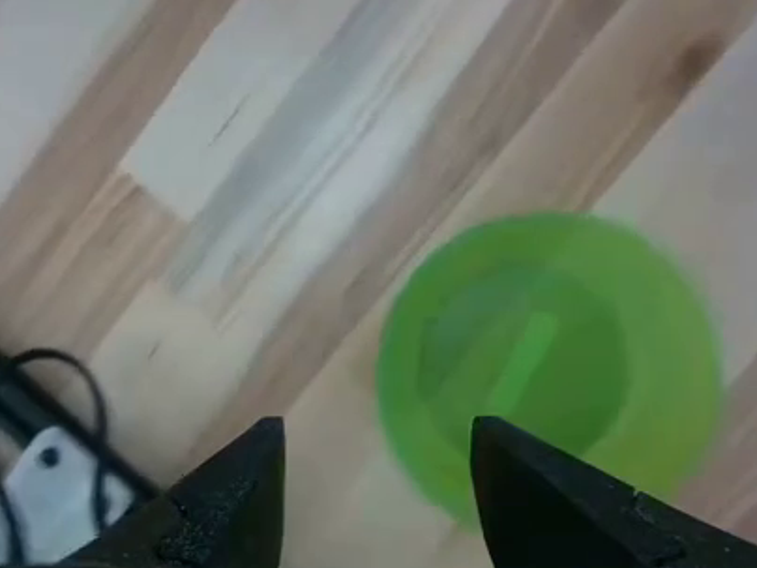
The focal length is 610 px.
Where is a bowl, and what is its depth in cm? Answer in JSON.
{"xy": [549, 362], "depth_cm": 26.7}
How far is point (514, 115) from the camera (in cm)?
26.0
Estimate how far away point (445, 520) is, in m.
0.277
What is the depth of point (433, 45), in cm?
26.1
